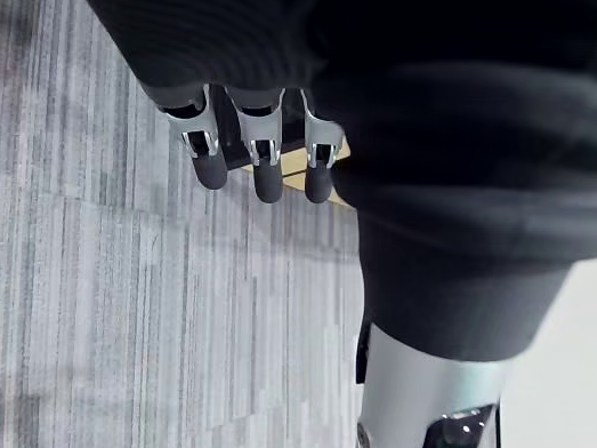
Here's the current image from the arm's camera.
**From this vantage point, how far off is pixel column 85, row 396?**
About 59.6 cm.

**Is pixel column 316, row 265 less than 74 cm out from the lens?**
Nope.

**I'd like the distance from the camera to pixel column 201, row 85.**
About 10.6 cm.

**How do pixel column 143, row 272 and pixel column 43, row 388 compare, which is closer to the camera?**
Pixel column 43, row 388.

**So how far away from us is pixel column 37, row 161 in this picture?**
About 59.5 cm.

